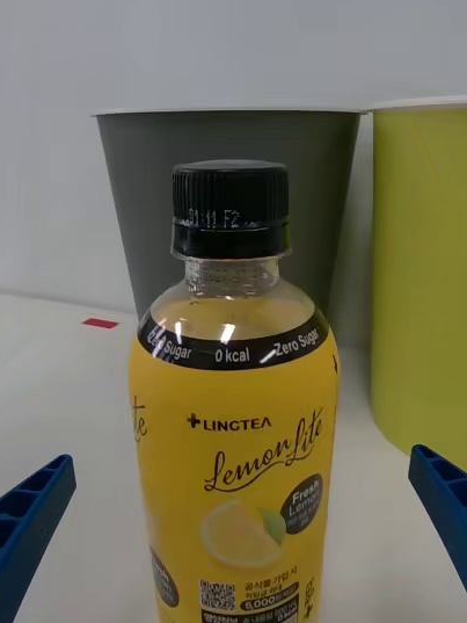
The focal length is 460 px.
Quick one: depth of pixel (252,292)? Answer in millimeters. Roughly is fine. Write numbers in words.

one hundred sixteen millimetres

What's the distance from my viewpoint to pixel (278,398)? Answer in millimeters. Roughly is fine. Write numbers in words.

one hundred ten millimetres

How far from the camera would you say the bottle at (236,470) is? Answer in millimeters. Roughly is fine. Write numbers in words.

one hundred fourteen millimetres

